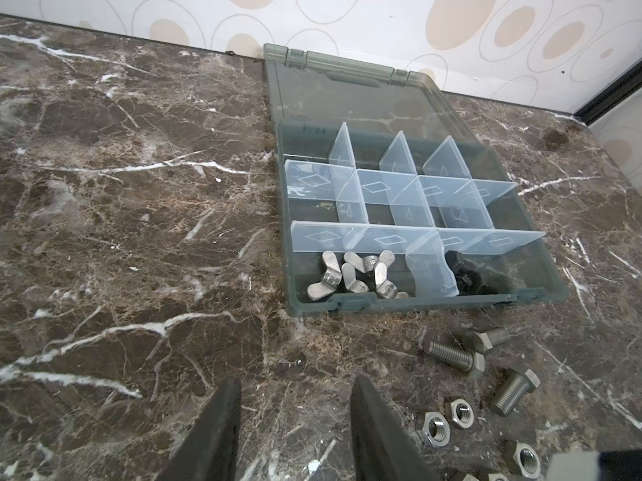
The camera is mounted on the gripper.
camera to the grey translucent plastic organiser box at (413, 301) distance pls
Reply in plain English.
Answer:
Somewhere near 24.4 cm.
distance camera the spot at pixel (129, 452)
Reply in plain English.
Answer:
That's 17.6 cm.
What's the camera depth reading for the dark marble bench at (80, 209)? Reply in plain English.
Answer:
It's about 23.2 cm away.
Please report the distance between the lens and the spot at pixel (607, 35). Reply in plain English.
Answer:
Its depth is about 54.1 cm.
Camera-to-spot at pixel (486, 160) range? Reply in plain English.
Answer:
About 39.0 cm.
